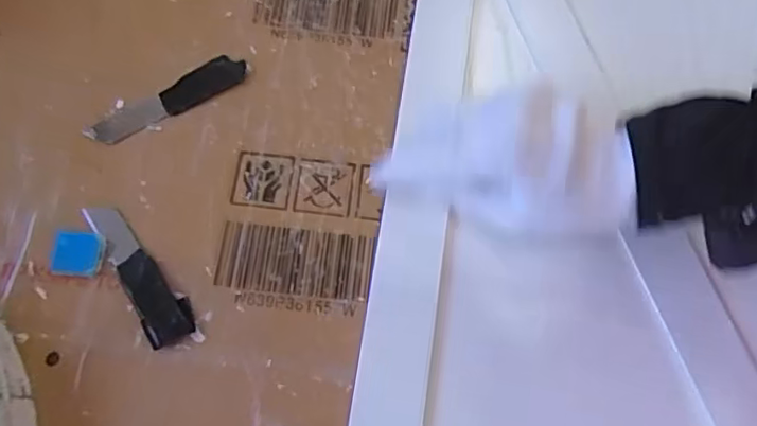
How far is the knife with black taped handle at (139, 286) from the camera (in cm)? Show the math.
Endpoints: (110, 207), (179, 341)
Physical span: about 8.9 cm
Apparent span = sqrt((179 - 110)^2 + (341 - 207)^2) = 151 px
Focal length: about 640 px
Distance = focal length * physical span / apparent span = 640 * 8.9 / 151 = 37.7 cm
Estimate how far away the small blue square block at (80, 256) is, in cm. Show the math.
Endpoints: (50, 253), (103, 253)
Physical span: about 3.2 cm
Apparent span = 103 - 50 = 53 px
Distance = focal length * physical span / apparent span = 640 * 3.2 / 53 = 38.6 cm
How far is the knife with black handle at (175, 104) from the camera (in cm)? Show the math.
Endpoints: (94, 140), (245, 60)
Physical span: about 11.4 cm
Apparent span = sqrt((245 - 94)^2 + (140 - 60)^2) = 171 px
Distance = focal length * physical span / apparent span = 640 * 11.4 / 171 = 42.7 cm
